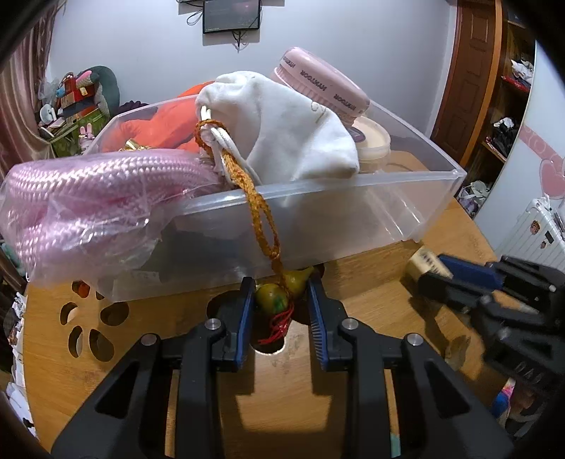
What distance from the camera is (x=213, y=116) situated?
0.280 feet

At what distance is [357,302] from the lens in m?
0.13

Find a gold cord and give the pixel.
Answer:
(261,219)

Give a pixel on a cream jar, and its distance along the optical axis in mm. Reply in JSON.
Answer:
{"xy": [371, 141], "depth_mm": 131}

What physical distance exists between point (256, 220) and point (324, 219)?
38mm

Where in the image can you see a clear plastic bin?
(417,198)

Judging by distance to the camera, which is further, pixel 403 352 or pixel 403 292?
pixel 403 292

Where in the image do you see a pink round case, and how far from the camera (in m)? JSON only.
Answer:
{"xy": [318, 85], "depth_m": 0.090}

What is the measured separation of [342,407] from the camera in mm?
84

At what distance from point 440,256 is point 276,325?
4.85 inches

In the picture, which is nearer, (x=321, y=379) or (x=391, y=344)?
(x=391, y=344)

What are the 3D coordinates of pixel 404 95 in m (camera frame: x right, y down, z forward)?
(1.187, -1.293, 1.579)

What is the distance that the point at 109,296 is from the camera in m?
0.10

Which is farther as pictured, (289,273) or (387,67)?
(387,67)

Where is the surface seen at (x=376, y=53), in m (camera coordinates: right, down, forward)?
(0.788, -1.477, 1.255)

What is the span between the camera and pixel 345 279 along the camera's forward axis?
138 millimetres

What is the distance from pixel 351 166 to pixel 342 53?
1.87 m

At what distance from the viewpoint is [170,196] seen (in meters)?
0.07

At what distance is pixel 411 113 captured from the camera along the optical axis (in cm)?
174.7

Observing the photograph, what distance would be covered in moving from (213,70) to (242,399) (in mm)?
1776

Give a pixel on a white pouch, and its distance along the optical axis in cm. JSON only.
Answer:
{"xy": [290, 131], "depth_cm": 8.8}

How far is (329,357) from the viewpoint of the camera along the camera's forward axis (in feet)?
0.21
